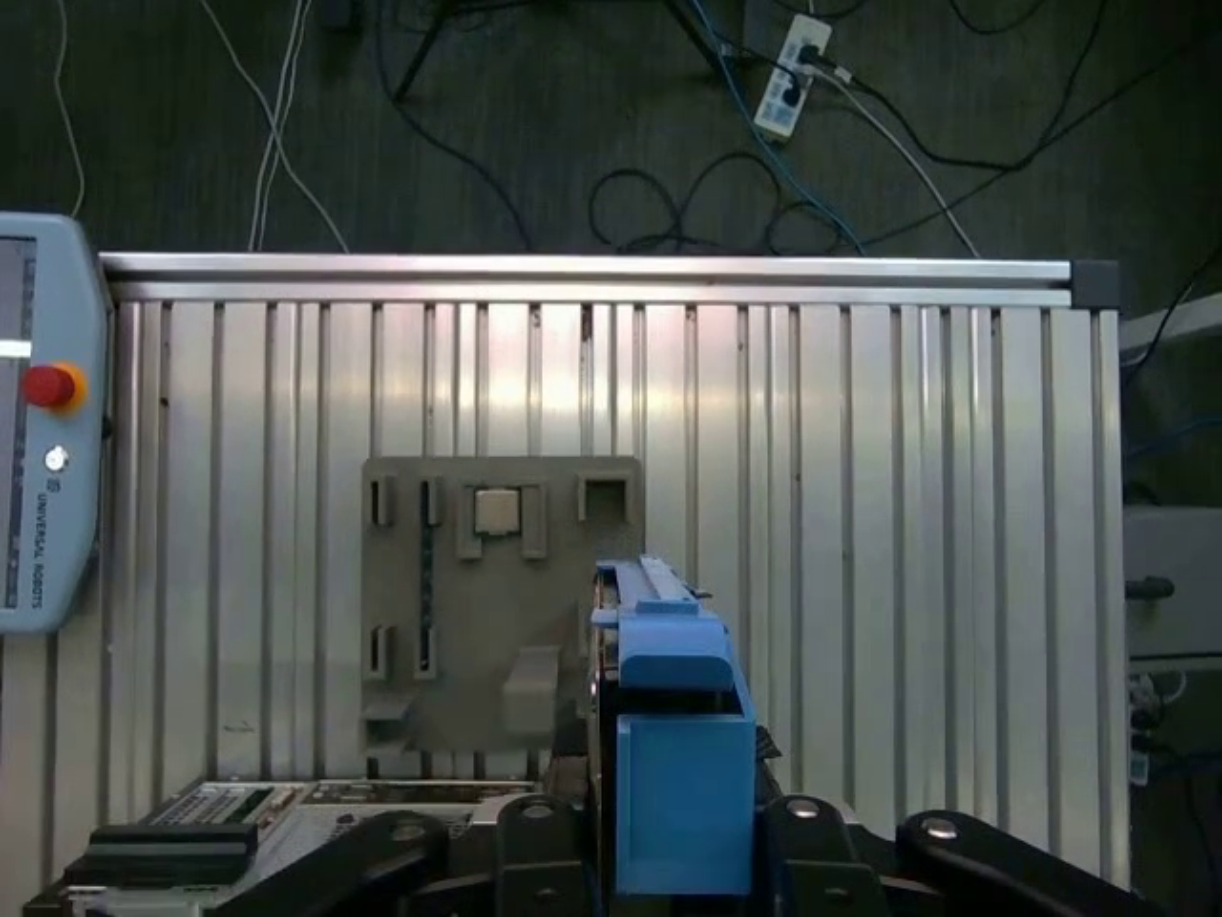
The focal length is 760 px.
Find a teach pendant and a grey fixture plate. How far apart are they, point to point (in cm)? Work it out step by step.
Teach pendant: at (39, 440), depth ≈ 52.6 cm
Grey fixture plate: at (499, 595), depth ≈ 56.2 cm
Offset in the image plane ≈ 33.9 cm
Depth offset = 56.2 - 52.6 = 3.6 cm
Total distance = √(offset in the image plane² + depth offset²) = √(33.9² + 3.6²) = 34.1 cm
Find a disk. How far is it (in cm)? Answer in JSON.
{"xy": [667, 738], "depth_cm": 11.7}
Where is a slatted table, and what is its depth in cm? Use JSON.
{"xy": [860, 572], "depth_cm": 57.9}
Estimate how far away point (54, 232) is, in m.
0.53
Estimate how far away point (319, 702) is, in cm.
56.4
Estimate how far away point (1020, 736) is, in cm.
57.8
